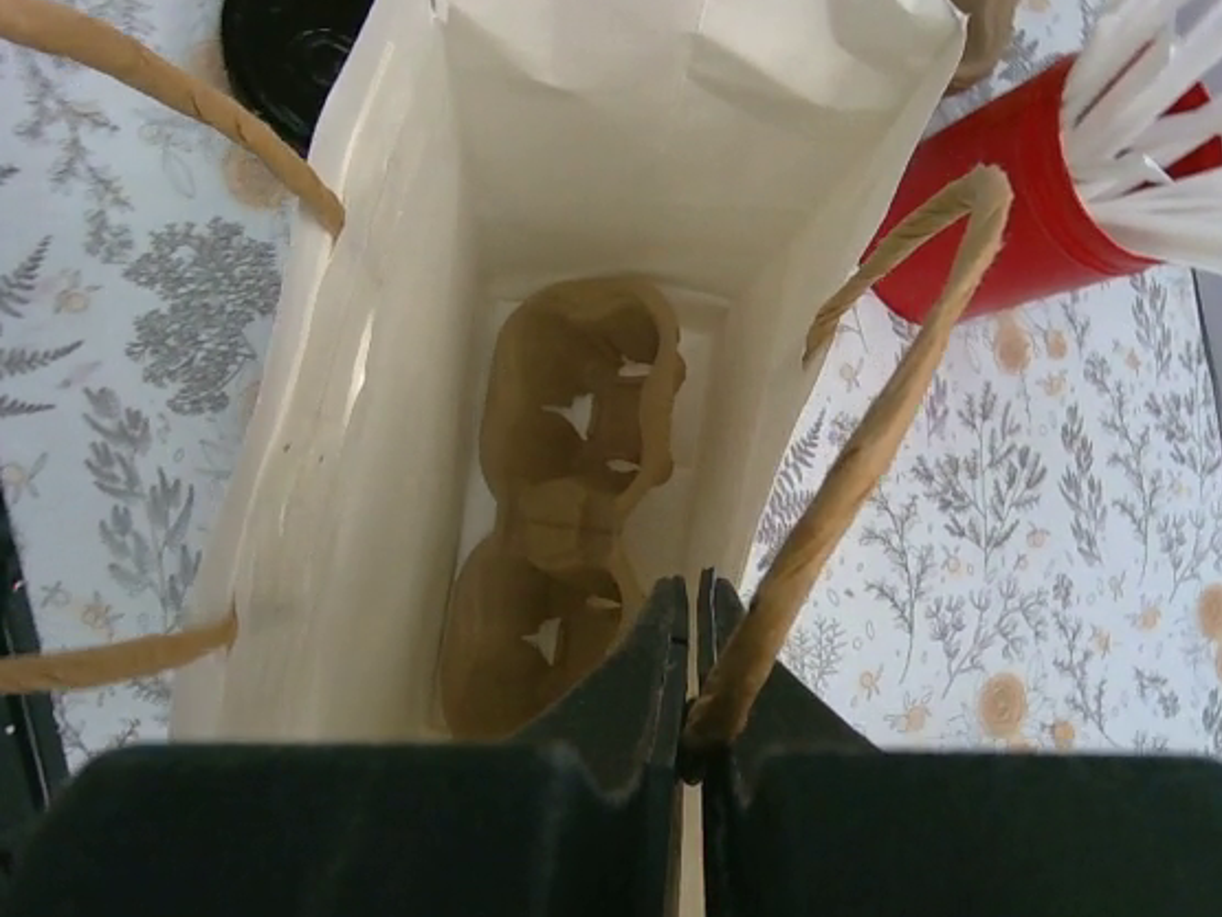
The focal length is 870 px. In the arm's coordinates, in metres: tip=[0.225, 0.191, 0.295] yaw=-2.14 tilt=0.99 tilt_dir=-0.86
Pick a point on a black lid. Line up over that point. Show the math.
Black lid: pixel (300, 1)
Where the gripper would land: (463, 556)
Gap right in the image ≈ -0.078 m
Gap up in the image ≈ 0.233 m
Image right, in the arm's axes = (cos(yaw), sin(yaw)) = (cos(-2.14), sin(-2.14)) = (-0.539, -0.842)
Image up, in the arm's axes = (-sin(yaw), cos(yaw)) = (0.842, -0.539)
Move = gap right · image right + gap up · image up = -0.078 · (-0.539, -0.842) + 0.233 · (0.842, -0.539) = (0.238, -0.060) m
New position = tip + move = (0.225, 0.191) + (0.238, -0.060) = (0.463, 0.131) m
Length of the move = √(0.238² + (-0.060)²) = 0.245 m
Lined up to begin with (within 0.02 m)? 0.245 ≥ 0.02, so no
